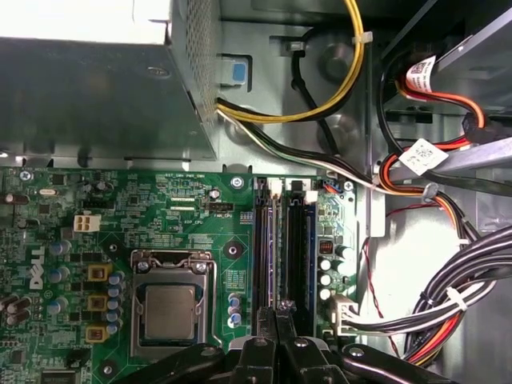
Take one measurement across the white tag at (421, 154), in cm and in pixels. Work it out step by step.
True size ≈ 1.4 cm
Edges: (412, 145), (434, 167)
Size in the image = √((434 - 412)² + (167 - 145)²) = 31 px
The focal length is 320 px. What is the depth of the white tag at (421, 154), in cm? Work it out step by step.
Distance from the camera = focal length × true size / size in the image = 320 × 1.4 / 31 = 14.5 cm
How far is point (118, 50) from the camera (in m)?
0.066
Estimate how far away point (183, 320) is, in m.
0.194
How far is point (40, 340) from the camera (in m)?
0.194
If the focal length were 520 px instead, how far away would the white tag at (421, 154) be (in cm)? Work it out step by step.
Distance from the camera = focal length × true size / size in the image = 520 × 1.4 / 31 = 23.5 cm
